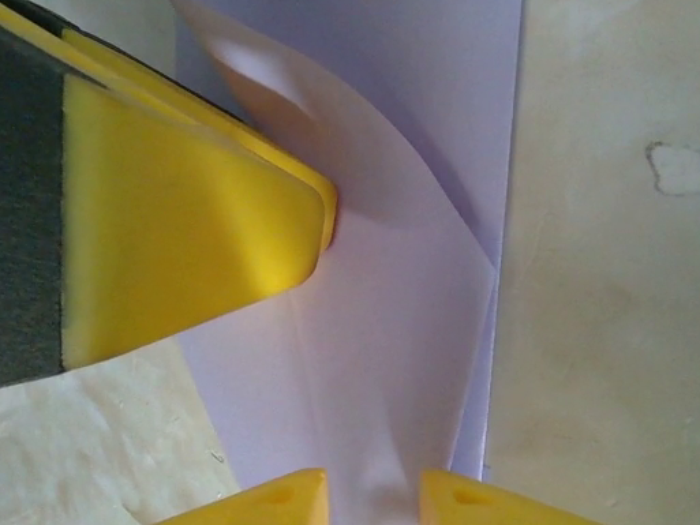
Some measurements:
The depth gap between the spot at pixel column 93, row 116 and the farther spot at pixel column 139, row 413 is 114 mm.
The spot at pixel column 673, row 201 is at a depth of 77 mm.
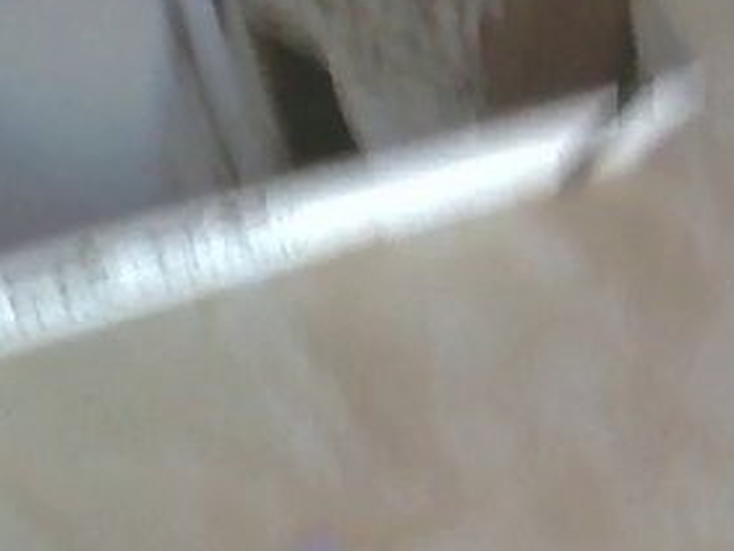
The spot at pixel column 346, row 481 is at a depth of 256 mm.
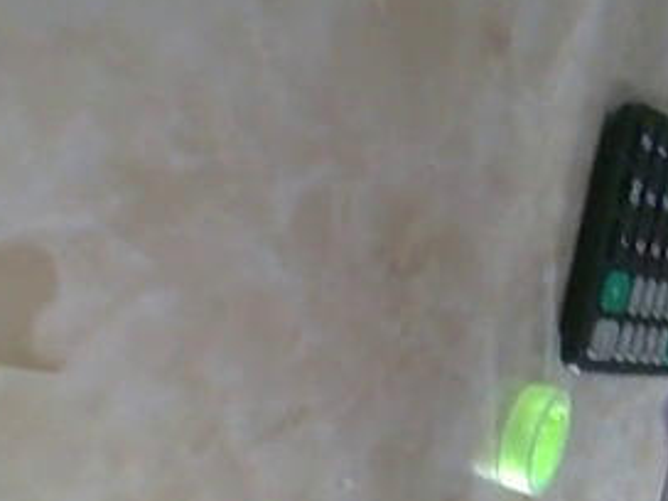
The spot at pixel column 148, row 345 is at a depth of 208 mm.
